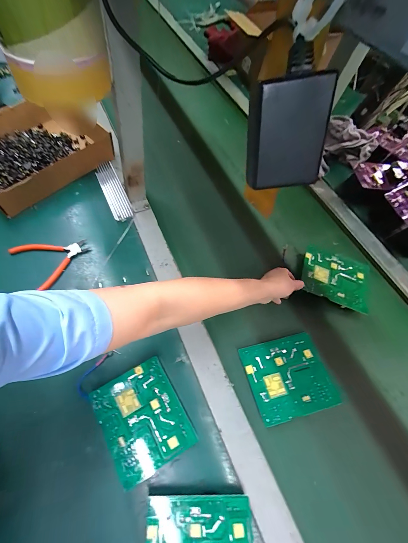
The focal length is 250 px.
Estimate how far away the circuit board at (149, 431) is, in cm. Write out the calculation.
Edge pixels: (106, 383), (154, 475)
Physical span ≈ 15.5 cm
Span in pixels = √((154 - 106)² + (475 - 383)²) = 104 px
Distance from the camera = focal length · physical span / span in pixels = 250 · 15.5 / 104 = 37.3 cm
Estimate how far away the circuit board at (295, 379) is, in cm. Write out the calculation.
Edge pixels: (277, 338), (303, 416)
Physical span ≈ 13.4 cm
Span in pixels = √((303 - 277)² + (416 - 338)²) = 82 px
Distance from the camera = focal length · physical span / span in pixels = 250 · 13.4 / 82 = 40.9 cm
